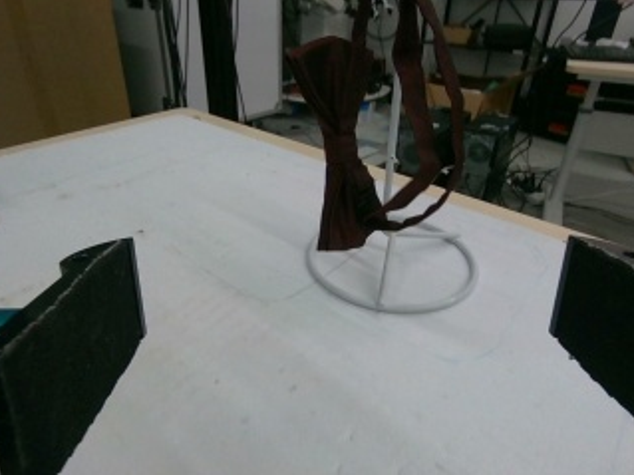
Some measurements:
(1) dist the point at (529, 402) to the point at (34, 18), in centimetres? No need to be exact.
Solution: 203 cm
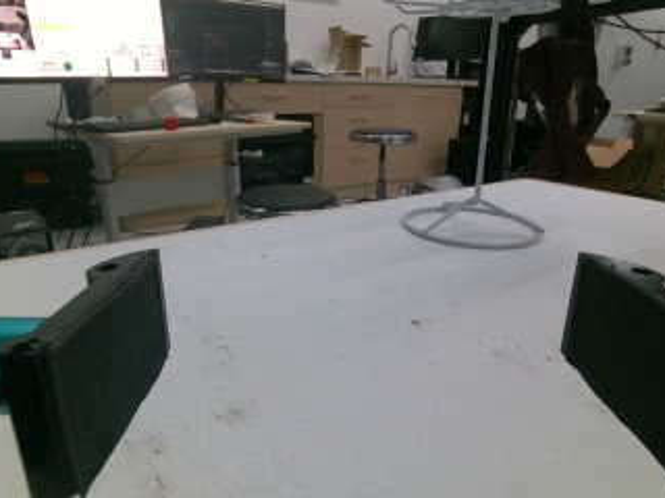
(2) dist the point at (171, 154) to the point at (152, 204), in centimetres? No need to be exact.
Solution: 22 cm
